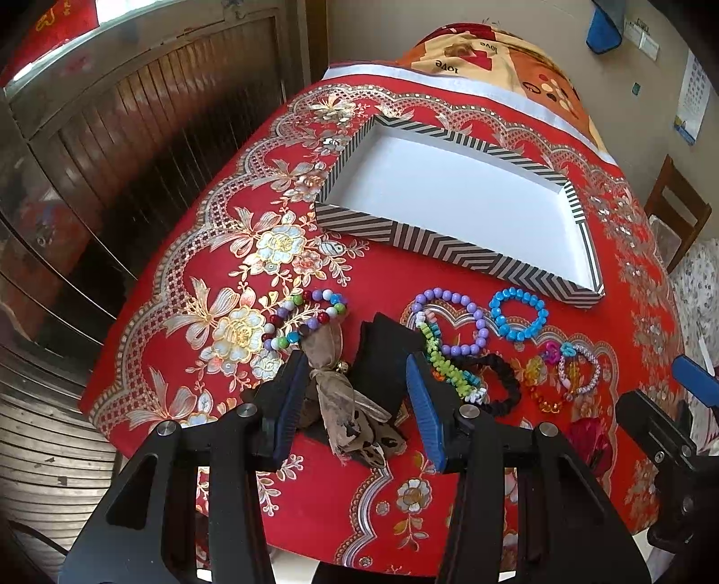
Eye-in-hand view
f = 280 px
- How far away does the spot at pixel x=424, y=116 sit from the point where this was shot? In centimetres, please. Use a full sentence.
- From the lens, the spot at pixel x=424, y=116 is about 40.6 cm away.
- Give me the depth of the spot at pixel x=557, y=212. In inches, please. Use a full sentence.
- The spot at pixel x=557, y=212 is at a depth of 12.6 in.
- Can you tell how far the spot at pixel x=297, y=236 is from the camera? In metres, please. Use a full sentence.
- Relative to the camera, the spot at pixel x=297, y=236 sits at a depth of 0.281 m.
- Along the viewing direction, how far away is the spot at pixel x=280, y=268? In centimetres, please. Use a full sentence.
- In camera coordinates, the spot at pixel x=280, y=268 has a depth of 26.2 cm.
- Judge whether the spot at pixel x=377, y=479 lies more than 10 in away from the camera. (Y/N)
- N
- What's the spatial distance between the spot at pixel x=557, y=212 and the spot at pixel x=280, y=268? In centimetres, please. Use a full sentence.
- The distance from the spot at pixel x=557, y=212 to the spot at pixel x=280, y=268 is 39.1 cm.
